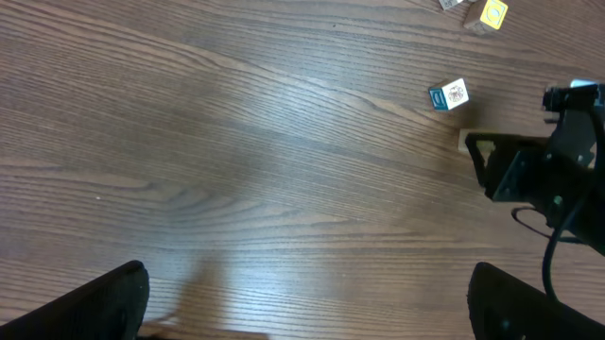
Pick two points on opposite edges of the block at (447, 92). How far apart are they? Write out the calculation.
Real size ≈ 3.4 cm
Opposite edges: (444, 81), (453, 107)
Size in the image = √((453 − 444)² + (107 − 81)²) = 28 px
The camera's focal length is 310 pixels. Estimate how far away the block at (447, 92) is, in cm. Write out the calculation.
Distance from the camera = focal length × real size ÷ size in the image = 310 × 3.4 ÷ 28 = 37.6 cm
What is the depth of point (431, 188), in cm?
43.0
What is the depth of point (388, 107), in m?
0.395
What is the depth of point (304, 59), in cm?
36.5
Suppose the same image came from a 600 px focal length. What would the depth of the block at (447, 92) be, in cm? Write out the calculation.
Distance from the camera = focal length × real size ÷ size in the image = 600 × 3.4 ÷ 28 = 72.9 cm
